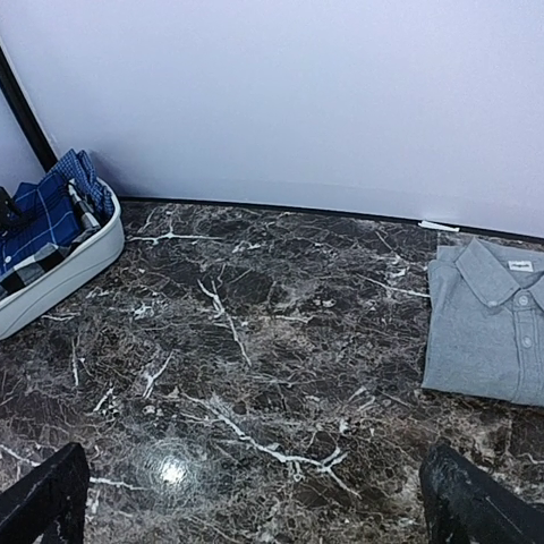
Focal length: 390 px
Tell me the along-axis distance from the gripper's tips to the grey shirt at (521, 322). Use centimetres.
23.8 cm
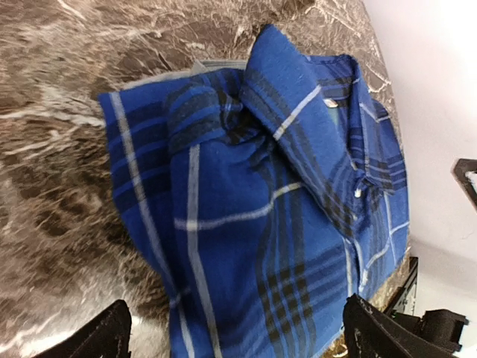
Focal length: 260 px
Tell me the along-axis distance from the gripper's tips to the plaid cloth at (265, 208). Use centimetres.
2.8 cm
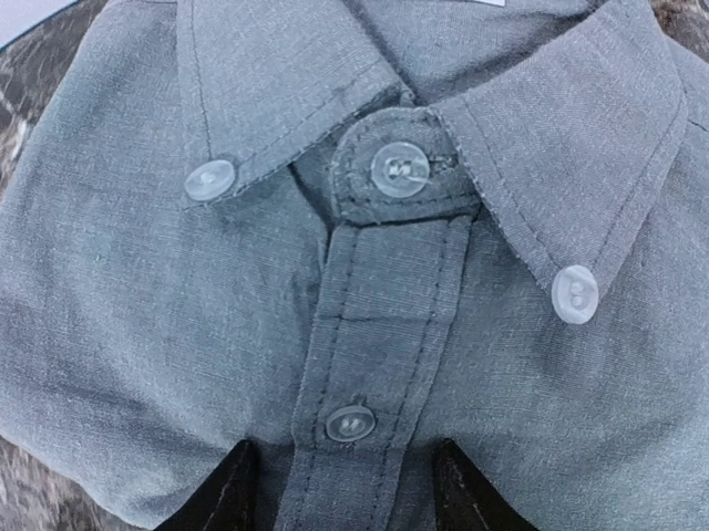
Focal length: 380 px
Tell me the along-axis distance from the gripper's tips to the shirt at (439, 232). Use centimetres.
1.9 cm
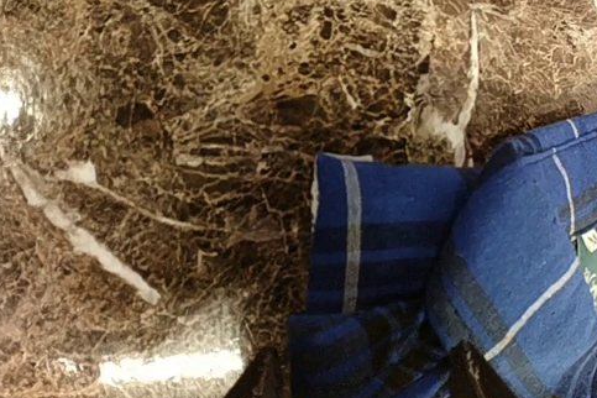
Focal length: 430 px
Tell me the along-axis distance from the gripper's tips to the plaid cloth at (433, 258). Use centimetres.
2.6 cm
